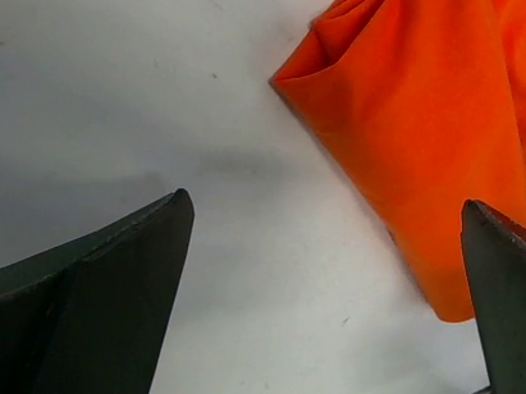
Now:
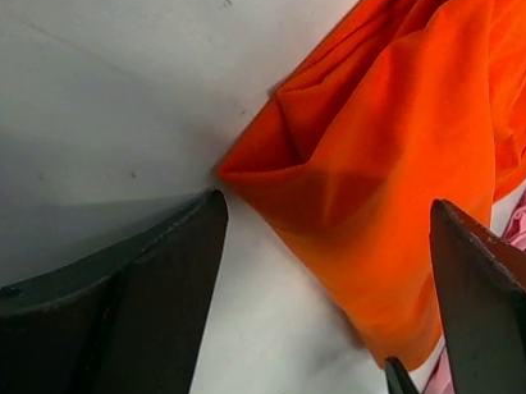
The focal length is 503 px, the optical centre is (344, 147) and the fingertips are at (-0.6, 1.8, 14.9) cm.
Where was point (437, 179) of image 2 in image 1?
[451, 97]
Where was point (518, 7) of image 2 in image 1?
out of view
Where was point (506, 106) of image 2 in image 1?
out of view
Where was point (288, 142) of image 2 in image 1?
[324, 58]
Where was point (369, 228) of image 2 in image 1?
[394, 131]
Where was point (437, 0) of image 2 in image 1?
out of view
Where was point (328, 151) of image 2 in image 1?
[353, 61]
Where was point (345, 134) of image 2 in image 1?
[366, 50]
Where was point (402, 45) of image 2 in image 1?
out of view
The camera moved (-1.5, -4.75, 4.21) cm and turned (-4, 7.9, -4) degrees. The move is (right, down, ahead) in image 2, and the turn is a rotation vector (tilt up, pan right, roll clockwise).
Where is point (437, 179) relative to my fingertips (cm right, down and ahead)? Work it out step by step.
Same point in image 1: (451, 97)
Lens distortion: small
Without the rotation = (451, 97) rotated by (4, -7.9, 4) degrees = (385, 68)
Parallax in y = 68 - 179 = -111 px
Pixels from centre = 68 - 147 = -79 px
Depth = (focal length * move down - pixels from centre * move ahead) / parallax = (503 * (-4.75) - (-79) * 4.21) / (-111) = (-2389.25 - (-332.59)) / (-111) = -2056.66 / (-111) = 18.5 cm
Right of the camera = (x - centre x) * depth / focal length = (437 - 344) * 18.5 / 503 = 3.4 cm
Down from the camera = (y - centre y) * depth / focal length = (179 - 147) * 18.5 / 503 = 1.2 cm
From the fingertips = (right, down, depth) - fingertips = (3.4, 1.2, 18.5) - (-0.6, 1.8, 14.9) = (4.0, -0.6, 3.6) cm
Between the fingers? no
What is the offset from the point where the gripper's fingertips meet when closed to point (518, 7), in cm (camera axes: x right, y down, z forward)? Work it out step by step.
Same point in image 1: out of view, so can't triangulate
Depth ~ 23.6 cm
Right of the camera = (x - centre x) * depth / focal length = (518 - 344) * 23.6 / 503 = 8.2 cm
Down from the camera = (y - centre y) * depth / focal length = (7 - 147) * 23.6 / 503 = -6.6 cm
From the fingertips = (right, down, depth) - fingertips = (8.2, -6.6, 23.6) - (-0.6, 1.8, 14.9) = (8.8, -8.4, 8.7) cm
Between the fingers? no
